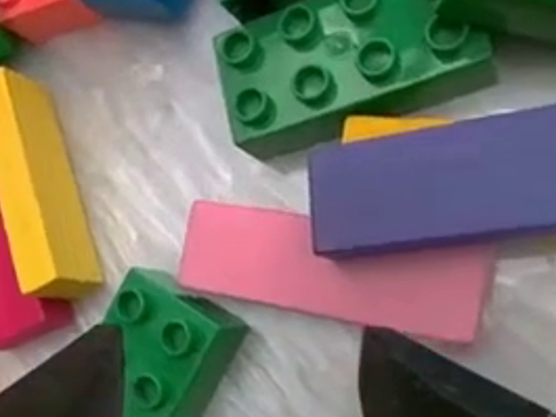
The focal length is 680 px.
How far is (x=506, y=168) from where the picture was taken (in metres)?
0.145

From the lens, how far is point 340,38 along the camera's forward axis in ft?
0.557

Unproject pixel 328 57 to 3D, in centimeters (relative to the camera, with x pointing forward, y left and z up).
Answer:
(17.3, -1.2, 3.7)

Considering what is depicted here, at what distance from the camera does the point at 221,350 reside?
0.586 feet

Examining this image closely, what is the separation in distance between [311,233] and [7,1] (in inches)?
5.09

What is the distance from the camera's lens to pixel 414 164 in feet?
0.497

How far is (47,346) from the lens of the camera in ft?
0.696

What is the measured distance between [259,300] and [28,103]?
0.100m

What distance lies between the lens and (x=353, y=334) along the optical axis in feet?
0.584

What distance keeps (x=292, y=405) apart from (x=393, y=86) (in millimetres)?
84

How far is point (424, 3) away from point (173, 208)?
88 mm

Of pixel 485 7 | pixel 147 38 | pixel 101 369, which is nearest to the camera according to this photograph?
pixel 101 369

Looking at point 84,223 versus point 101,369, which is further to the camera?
point 84,223

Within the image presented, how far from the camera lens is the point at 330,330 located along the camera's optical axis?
0.591ft

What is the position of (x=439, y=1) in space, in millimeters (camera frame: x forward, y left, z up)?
(155, -34, 44)

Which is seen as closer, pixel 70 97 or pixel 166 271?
pixel 166 271

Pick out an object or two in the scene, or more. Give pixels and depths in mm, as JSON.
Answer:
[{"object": "purple slab", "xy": [521, 168], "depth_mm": 143}, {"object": "green studded block", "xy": [168, 374], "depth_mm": 174}]

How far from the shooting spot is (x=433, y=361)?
0.094m
